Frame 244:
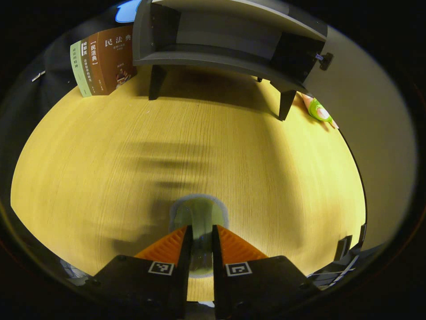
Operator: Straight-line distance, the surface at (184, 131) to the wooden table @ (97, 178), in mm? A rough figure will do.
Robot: 186 mm.
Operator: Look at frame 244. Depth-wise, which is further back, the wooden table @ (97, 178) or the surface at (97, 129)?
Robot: The surface at (97, 129).
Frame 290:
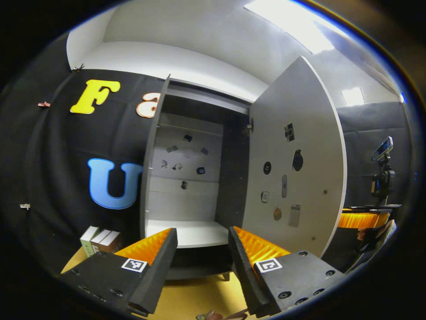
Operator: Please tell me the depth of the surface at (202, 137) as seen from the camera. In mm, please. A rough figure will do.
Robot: 834 mm.
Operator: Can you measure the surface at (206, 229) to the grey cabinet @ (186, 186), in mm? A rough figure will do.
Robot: 277 mm.
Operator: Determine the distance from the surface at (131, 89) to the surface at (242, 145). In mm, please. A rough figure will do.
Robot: 835 mm.
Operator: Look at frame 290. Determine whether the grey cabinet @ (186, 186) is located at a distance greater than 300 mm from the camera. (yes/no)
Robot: Yes.
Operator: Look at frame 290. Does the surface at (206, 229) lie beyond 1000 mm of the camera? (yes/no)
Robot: No.
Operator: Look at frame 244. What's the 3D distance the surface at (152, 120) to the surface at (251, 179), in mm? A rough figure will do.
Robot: 226 mm.
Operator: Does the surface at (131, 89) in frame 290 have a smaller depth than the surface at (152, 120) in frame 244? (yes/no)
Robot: No.
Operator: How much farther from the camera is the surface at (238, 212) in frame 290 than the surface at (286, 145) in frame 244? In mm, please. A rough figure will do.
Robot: 276 mm.
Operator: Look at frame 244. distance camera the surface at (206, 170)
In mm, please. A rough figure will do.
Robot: 221 mm.
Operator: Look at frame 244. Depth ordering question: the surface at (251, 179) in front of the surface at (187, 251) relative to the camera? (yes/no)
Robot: No.
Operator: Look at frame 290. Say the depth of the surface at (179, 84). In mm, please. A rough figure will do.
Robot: 456 mm.
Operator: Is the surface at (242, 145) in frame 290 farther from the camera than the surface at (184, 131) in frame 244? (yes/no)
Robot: Yes.
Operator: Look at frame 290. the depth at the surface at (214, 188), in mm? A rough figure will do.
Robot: 797 mm.
